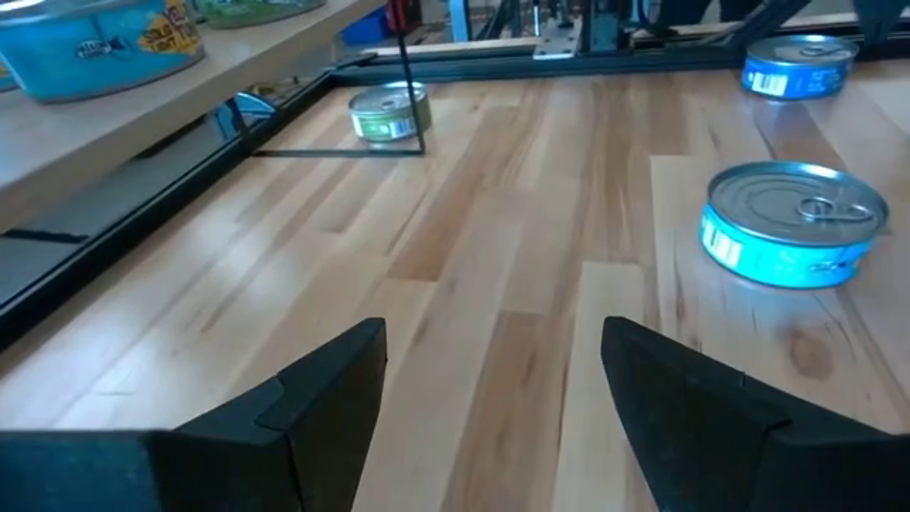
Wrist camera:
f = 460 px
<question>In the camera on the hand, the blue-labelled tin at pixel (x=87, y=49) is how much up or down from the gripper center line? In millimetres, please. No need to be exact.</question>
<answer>Go 73 mm up.</answer>
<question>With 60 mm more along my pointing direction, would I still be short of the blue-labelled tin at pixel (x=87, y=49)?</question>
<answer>yes</answer>
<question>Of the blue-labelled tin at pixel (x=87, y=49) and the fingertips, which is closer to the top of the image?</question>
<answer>The blue-labelled tin at pixel (x=87, y=49) is nearer the top of the image than the fingertips.</answer>
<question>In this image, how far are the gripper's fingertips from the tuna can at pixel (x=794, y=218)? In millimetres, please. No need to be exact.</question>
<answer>225 mm in a straight line.</answer>
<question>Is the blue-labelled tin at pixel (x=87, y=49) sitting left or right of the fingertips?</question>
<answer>Hmm, left.</answer>
